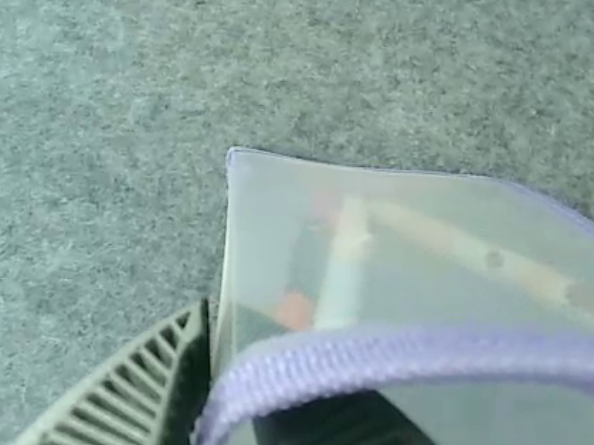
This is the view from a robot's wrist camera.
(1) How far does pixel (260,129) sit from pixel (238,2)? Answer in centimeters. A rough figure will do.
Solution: 7
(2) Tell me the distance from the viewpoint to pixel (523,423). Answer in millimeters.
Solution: 252
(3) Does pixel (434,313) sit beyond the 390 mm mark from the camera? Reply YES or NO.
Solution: NO
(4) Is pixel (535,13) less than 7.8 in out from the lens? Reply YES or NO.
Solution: NO
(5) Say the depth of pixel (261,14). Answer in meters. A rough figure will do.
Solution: 0.31
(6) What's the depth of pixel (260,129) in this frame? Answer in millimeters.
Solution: 297
